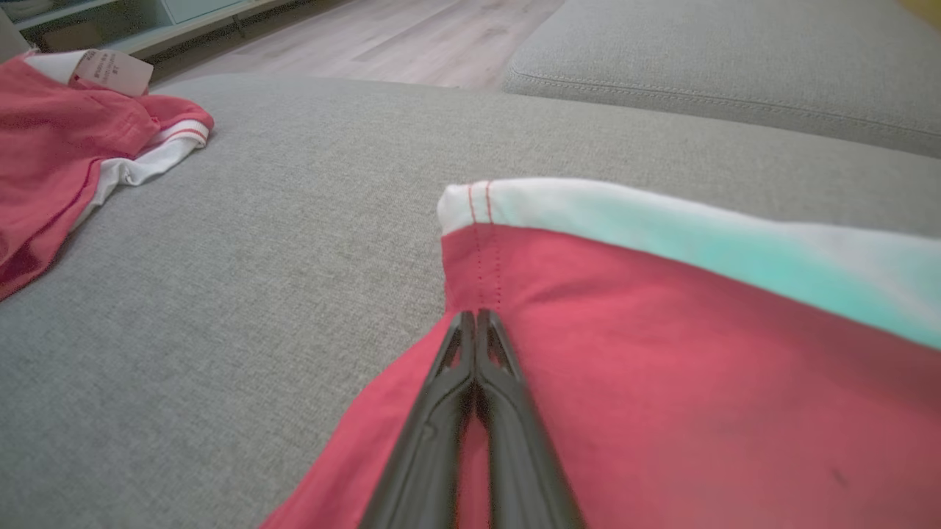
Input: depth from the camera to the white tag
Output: approx. 21.5 centimetres
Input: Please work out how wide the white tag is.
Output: approx. 2.3 centimetres
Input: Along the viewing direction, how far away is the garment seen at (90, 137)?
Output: approx. 21.0 centimetres
